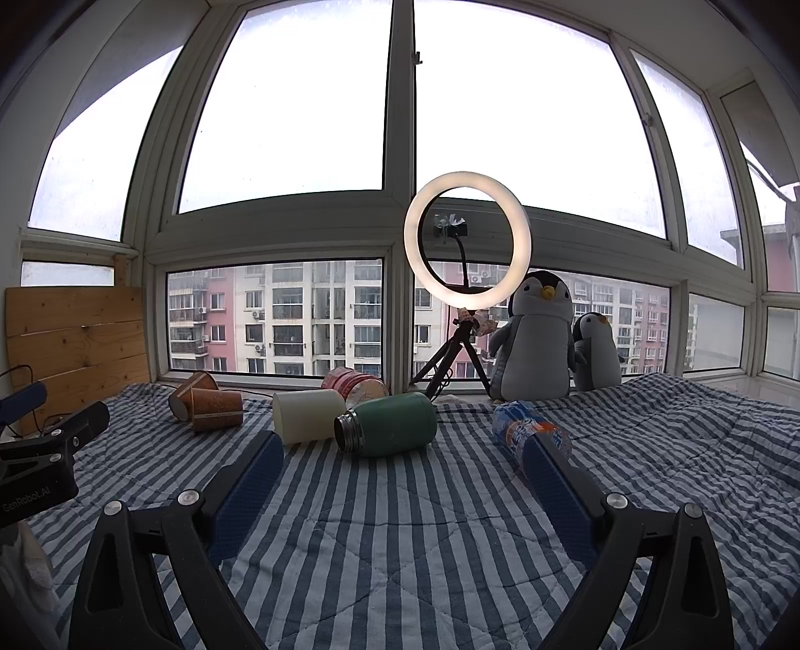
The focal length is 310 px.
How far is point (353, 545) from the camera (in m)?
0.217
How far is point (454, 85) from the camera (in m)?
0.627
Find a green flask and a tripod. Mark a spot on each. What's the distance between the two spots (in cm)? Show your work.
Green flask: at (398, 423), depth ≈ 38.1 cm
Tripod: at (451, 348), depth ≈ 59.7 cm
Offset in the image plane ≈ 13.6 cm
Depth offset = 59.7 - 38.1 = 21.6 cm
Straight-line distance = sqrt(offset in the image plane^2 + depth offset^2) = sqrt(13.6^2 + 21.6^2) = 25.5 cm
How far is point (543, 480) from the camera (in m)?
0.089
